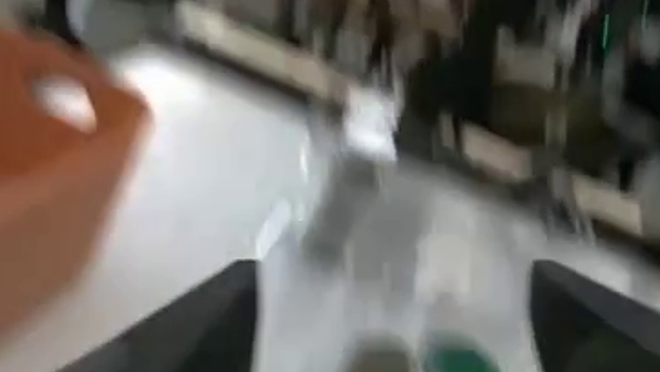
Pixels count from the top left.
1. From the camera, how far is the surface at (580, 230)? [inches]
28.8 inches
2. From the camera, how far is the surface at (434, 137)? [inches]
29.6 inches
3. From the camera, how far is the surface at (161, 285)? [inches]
16.5 inches
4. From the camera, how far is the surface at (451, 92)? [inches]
27.1 inches
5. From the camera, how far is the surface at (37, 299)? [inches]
14.5 inches
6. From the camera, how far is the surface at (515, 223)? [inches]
27.0 inches
